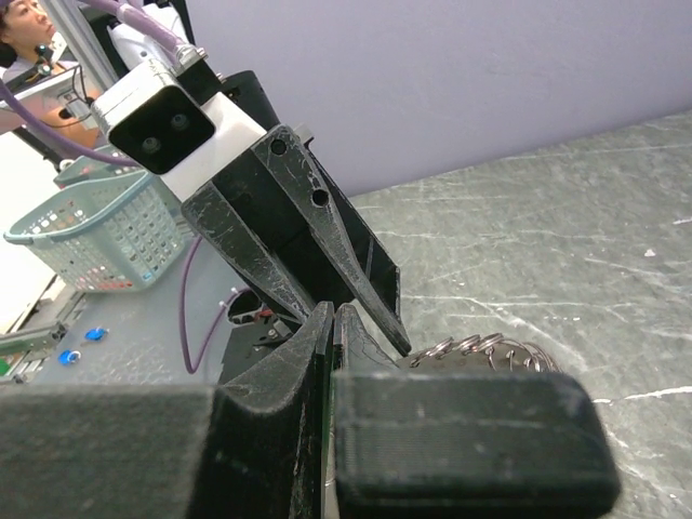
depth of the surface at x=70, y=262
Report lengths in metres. roughly 0.79 m
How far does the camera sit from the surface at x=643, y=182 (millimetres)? roughly 605 mm
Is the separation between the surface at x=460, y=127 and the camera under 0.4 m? no
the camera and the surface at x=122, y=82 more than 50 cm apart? no
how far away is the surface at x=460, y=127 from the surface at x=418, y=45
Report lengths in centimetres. roughly 16 cm
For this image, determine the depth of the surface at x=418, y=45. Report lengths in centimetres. roughly 69 cm
